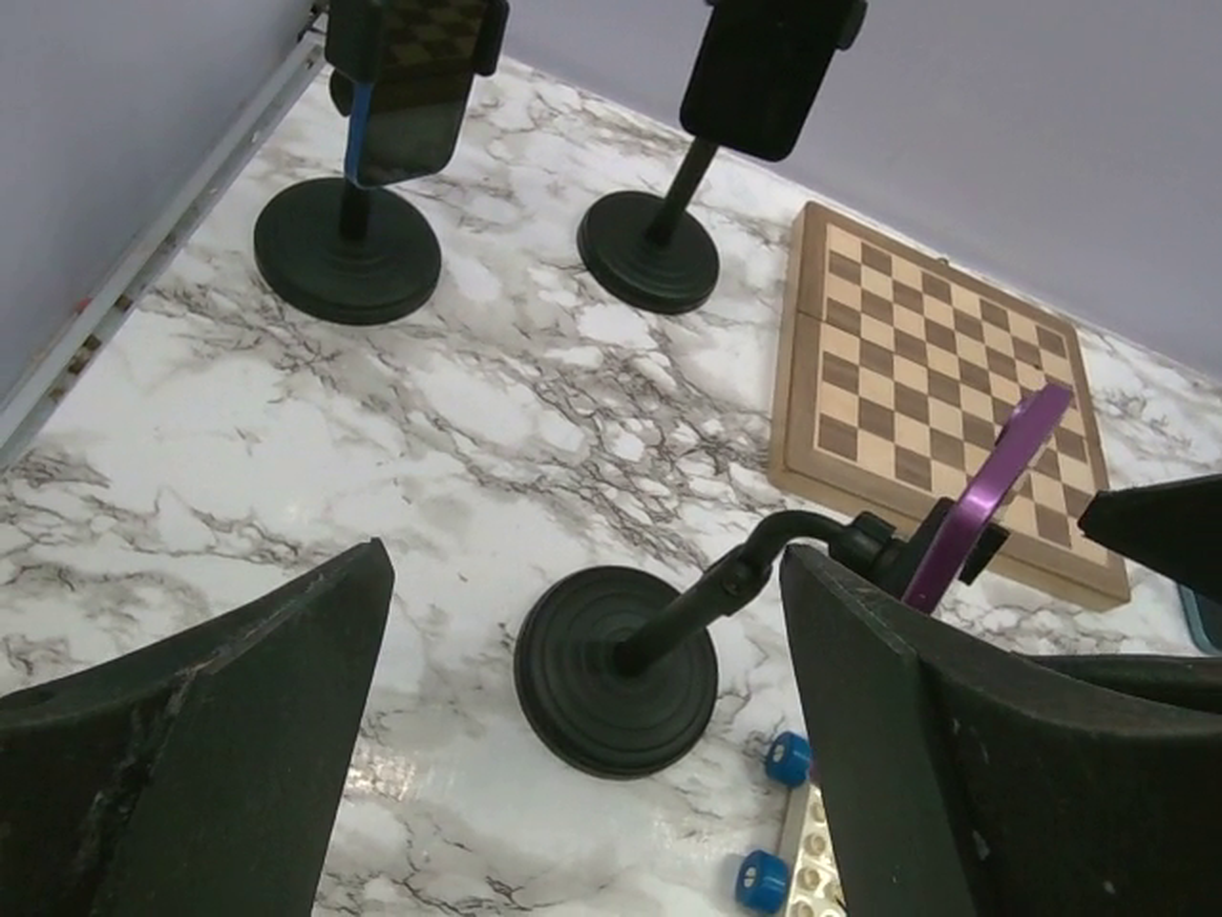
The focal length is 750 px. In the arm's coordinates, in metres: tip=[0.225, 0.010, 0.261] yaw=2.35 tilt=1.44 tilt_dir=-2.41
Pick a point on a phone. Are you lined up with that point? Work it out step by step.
Phone: pixel (766, 52)
Spot straight below the gripper: (420, 773)
Offset right in the picture: about 0.115 m
Offset up in the picture: about 0.344 m
Picture right, in the arm's axes = (cos(yaw), sin(yaw)) = (cos(2.35), sin(2.35)) = (-0.703, 0.711)
Picture up, in the arm's axes = (-sin(yaw), cos(yaw)) = (-0.711, -0.703)
Move = offset right * picture right + offset up * picture up = 0.115 * (-0.703, 0.711) + 0.344 * (-0.711, -0.703) = (-0.325, -0.160) m
New position = tip + move = (0.225, 0.010) + (-0.325, -0.160) = (-0.100, -0.150) m
Distance to move = sqrt((-0.325)^2 + (-0.160)^2) = 0.362 m
Lined up (within 0.02 m)? 0.362 >= 0.02, so no
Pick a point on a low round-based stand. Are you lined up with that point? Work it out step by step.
Low round-based stand: pixel (346, 253)
Spot straight below the gripper: (420, 773)
Offset right in the picture: about -0.087 m
Offset up in the picture: about 0.291 m
Picture right, in the arm's axes = (cos(yaw), sin(yaw)) = (cos(2.35), sin(2.35)) = (-0.703, 0.711)
Picture up, in the arm's axes = (-sin(yaw), cos(yaw)) = (-0.711, -0.703)
Move = offset right * picture right + offset up * picture up = -0.087 * (-0.703, 0.711) + 0.291 * (-0.711, -0.703) = (-0.146, -0.266) m
New position = tip + move = (0.225, 0.010) + (-0.146, -0.266) = (0.079, -0.256) m
Distance to move = sqrt((-0.146)^2 + (-0.266)^2) = 0.303 m
Lined up (within 0.02 m)? 0.303 >= 0.02, so no
